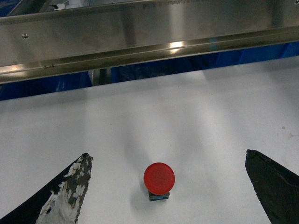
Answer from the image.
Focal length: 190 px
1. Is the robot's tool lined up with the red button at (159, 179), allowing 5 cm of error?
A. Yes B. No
B
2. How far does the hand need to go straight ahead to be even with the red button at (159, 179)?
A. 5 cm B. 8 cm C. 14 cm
B
